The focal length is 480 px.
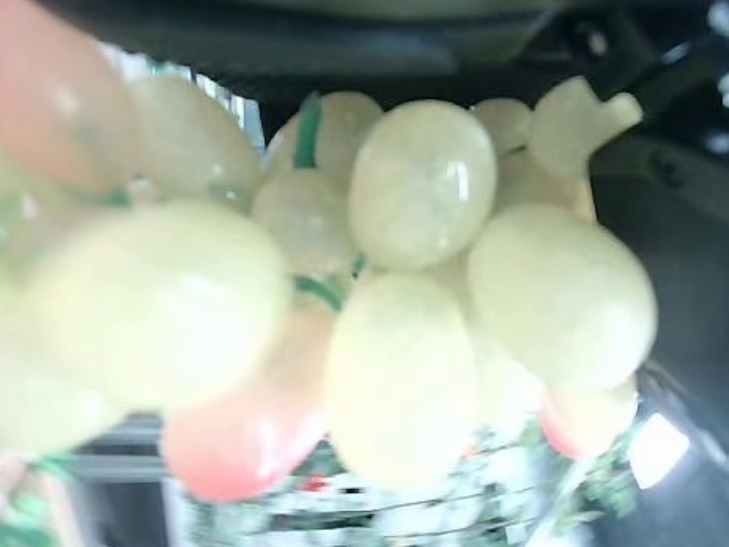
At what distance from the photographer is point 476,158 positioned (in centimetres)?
7.0

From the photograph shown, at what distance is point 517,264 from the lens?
7.1 centimetres

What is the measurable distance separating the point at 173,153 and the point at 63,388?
40 millimetres

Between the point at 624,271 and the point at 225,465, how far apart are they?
7.2 cm

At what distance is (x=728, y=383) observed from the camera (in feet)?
0.22

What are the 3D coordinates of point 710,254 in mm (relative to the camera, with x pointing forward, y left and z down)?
(60, -46, -3)

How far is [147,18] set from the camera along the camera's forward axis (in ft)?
0.19

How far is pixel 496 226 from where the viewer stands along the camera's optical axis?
76 mm

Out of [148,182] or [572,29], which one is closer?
[572,29]

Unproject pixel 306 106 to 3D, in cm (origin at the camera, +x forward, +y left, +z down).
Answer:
(9.7, 1.2, -3.4)

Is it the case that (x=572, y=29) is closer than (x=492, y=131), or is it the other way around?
(x=572, y=29)

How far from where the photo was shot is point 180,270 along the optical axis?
2.51 inches

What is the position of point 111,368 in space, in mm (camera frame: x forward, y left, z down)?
(64, 32, 12)

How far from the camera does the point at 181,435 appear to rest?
0.09 metres

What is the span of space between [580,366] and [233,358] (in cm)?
4.9

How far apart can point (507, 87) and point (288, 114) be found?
66 mm

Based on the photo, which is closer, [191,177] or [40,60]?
[40,60]

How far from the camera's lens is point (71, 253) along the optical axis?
67mm

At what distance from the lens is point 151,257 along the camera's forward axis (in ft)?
0.21

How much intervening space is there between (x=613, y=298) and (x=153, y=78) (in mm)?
80

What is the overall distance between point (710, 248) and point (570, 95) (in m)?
0.03
